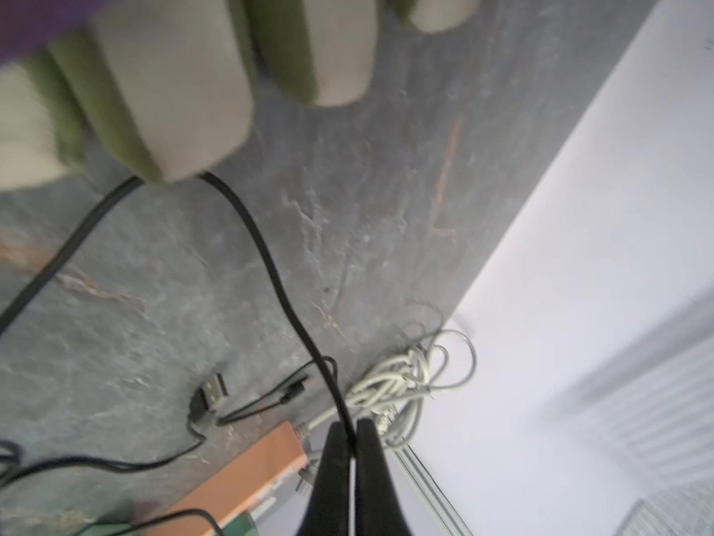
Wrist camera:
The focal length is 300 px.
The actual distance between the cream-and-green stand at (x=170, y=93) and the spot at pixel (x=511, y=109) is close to 185 millimeters.
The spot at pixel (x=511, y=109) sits 180 millimeters from the camera.
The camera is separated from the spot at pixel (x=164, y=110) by 56 millimeters.
